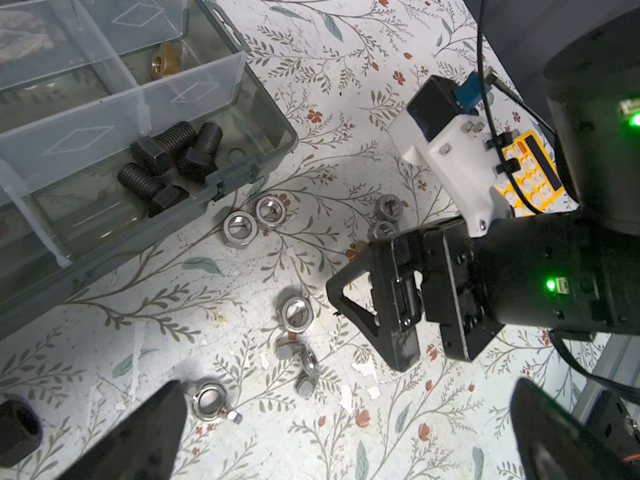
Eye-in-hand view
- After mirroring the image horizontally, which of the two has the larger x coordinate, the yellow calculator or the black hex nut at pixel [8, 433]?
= the black hex nut
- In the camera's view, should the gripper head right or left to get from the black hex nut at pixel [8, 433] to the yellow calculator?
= right
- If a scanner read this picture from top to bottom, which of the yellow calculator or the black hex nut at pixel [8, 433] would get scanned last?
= the black hex nut
